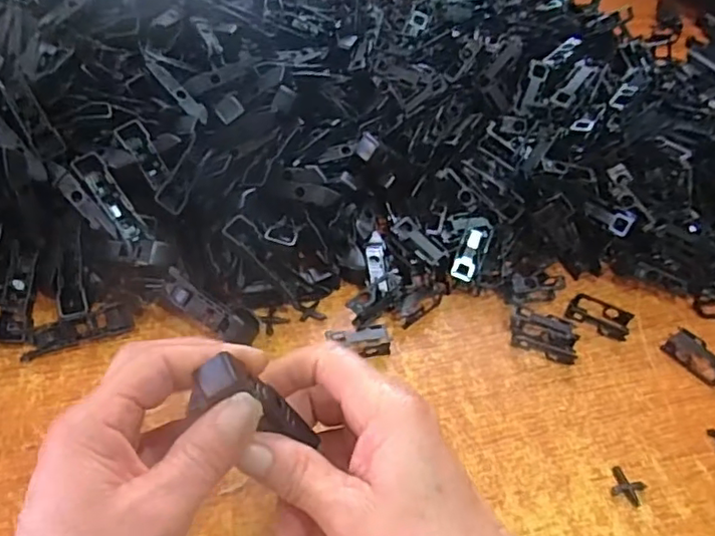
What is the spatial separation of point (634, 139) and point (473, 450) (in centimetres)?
26.5

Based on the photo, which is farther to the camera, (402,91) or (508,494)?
(402,91)

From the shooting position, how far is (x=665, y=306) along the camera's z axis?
17.56 inches

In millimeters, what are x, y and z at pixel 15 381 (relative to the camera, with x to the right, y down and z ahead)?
(-199, 67, 340)

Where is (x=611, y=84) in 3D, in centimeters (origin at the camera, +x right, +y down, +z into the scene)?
(18.7, -13.6, 46.4)

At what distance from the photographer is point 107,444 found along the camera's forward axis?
0.22 meters

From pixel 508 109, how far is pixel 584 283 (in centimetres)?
14.0

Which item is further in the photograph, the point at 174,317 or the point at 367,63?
the point at 367,63

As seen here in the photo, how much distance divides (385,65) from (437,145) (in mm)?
94

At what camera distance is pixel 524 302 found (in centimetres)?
42.8

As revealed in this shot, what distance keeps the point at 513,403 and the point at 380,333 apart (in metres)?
0.09

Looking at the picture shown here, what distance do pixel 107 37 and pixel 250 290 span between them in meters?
0.24

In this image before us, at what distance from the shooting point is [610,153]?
45.7cm

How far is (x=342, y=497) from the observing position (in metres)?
0.24

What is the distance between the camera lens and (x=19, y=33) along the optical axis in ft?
1.39

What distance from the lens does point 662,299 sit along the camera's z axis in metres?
0.45

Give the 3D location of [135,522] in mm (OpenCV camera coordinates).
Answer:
(-77, 88, 205)

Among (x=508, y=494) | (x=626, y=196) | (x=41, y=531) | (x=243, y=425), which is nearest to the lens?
(x=41, y=531)

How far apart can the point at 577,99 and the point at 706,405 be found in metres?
0.22

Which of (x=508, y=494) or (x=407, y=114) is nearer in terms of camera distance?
(x=508, y=494)

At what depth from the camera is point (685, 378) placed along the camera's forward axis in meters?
0.40

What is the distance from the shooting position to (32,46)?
0.42 meters

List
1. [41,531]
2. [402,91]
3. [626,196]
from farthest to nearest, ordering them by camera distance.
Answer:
[402,91] → [626,196] → [41,531]
